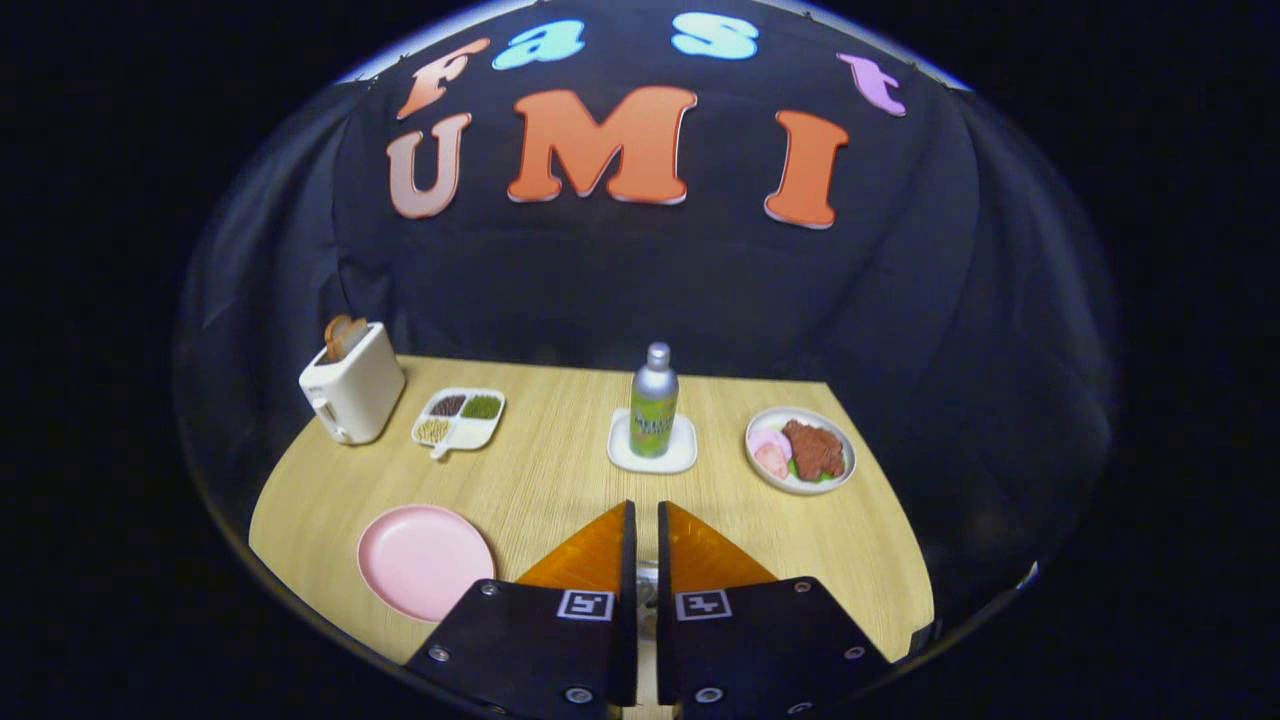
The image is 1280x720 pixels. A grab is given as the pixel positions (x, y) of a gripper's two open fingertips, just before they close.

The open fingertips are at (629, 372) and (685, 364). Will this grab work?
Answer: Yes

